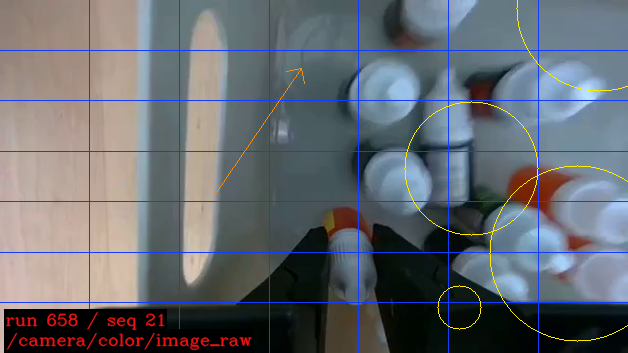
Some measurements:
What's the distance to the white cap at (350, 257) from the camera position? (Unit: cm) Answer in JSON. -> {"result_cm": 8.6}
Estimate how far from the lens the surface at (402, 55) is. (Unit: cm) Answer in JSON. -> {"result_cm": 11.6}
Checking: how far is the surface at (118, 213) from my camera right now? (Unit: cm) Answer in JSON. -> {"result_cm": 13.5}
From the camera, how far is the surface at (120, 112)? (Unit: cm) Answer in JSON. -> {"result_cm": 12.5}
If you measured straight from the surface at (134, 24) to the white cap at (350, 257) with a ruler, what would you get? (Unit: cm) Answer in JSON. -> {"result_cm": 11.6}
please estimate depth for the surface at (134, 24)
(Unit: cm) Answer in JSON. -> {"result_cm": 11.9}
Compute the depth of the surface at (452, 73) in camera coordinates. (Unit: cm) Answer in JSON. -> {"result_cm": 11.4}
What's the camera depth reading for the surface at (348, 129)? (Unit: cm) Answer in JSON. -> {"result_cm": 12.2}
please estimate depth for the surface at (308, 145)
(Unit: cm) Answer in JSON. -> {"result_cm": 12.3}
